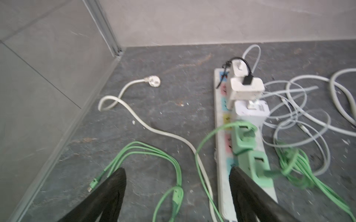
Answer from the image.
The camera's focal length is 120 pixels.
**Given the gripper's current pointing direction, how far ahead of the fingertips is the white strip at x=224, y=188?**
That'd be 5.3 cm.

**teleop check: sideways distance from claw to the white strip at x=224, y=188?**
Maybe 7.2 cm right.

